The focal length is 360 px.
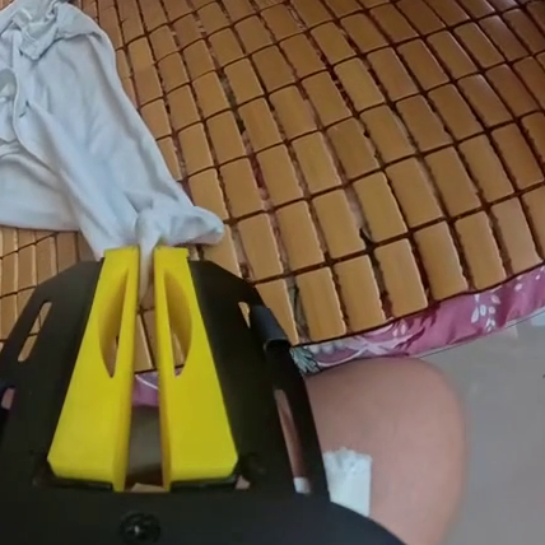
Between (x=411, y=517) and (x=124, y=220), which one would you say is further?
(x=124, y=220)

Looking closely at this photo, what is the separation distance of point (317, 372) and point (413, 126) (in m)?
0.158

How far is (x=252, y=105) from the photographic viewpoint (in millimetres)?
230

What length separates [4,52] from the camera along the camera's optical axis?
0.315 meters

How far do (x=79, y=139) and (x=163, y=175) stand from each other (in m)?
0.095

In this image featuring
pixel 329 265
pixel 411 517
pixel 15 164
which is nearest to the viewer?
pixel 411 517

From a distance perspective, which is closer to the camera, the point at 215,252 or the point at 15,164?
the point at 215,252

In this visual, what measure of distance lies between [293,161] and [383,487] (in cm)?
18.2

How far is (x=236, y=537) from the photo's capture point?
0.153 feet

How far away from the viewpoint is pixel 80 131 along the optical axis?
0.250 m

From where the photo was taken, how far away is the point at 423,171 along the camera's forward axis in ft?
0.664

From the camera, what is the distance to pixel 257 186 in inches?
8.70

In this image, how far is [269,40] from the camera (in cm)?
23.6

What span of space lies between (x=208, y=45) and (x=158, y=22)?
6.6 centimetres

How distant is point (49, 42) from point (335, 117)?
322 millimetres

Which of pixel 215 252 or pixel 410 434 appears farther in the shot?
pixel 215 252

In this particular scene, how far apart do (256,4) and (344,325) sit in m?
0.247

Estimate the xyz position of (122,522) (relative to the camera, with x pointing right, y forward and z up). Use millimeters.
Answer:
(-19, 44, -38)

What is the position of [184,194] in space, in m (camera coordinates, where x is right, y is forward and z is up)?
(-0.056, 0.224, 0.051)

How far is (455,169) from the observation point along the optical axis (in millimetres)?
199

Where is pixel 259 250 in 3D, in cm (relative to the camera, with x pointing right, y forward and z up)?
(-0.8, 21.4, 1.3)

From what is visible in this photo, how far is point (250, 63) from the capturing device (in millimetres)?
236

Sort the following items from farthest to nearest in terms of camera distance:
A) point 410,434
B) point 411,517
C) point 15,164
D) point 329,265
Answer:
1. point 15,164
2. point 329,265
3. point 410,434
4. point 411,517
